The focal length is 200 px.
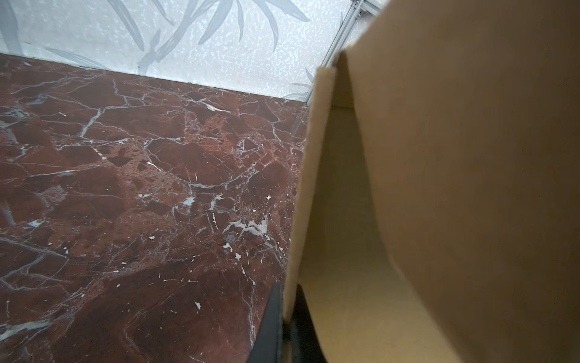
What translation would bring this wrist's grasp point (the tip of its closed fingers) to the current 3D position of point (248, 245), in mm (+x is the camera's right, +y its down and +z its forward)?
(-70, 54, 261)

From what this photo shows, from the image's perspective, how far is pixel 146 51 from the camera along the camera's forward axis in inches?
19.97

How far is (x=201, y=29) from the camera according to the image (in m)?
0.535

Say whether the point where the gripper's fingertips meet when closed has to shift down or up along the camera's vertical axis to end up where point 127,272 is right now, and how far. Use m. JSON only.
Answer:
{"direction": "down", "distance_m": 0.059}

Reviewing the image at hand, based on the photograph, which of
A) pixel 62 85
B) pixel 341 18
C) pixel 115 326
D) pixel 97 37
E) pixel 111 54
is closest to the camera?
pixel 115 326

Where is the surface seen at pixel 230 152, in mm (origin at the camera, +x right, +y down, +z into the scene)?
(-138, -61, 477)

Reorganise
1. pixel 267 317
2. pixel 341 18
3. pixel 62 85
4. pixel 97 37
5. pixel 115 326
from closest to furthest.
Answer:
pixel 267 317 < pixel 115 326 < pixel 62 85 < pixel 97 37 < pixel 341 18

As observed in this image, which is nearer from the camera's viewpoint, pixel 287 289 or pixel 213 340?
pixel 287 289

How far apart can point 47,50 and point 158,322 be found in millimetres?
566

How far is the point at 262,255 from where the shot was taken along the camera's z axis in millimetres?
354

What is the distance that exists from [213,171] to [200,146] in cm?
7.1

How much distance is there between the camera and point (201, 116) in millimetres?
511

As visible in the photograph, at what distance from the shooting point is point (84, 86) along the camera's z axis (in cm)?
40.8

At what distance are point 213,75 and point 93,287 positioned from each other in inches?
22.77

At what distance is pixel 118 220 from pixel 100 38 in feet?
1.382

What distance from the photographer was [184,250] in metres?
0.305

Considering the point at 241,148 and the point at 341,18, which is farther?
the point at 341,18

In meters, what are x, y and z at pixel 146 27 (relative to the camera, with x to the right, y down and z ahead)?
(-0.336, -0.335, 0.478)

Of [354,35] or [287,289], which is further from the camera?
[354,35]

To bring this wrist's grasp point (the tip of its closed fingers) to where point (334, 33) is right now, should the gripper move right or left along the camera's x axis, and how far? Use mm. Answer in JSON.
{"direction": "right", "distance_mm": 168}

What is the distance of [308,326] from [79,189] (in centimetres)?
38.3

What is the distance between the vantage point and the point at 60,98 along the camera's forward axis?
368 millimetres

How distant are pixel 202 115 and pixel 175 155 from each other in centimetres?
15.5

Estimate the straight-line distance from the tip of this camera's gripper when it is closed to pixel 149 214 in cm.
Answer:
30.7

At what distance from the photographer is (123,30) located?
46.1cm

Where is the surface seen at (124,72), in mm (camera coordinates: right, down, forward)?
(-415, -254, 511)

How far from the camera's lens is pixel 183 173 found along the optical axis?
386 millimetres
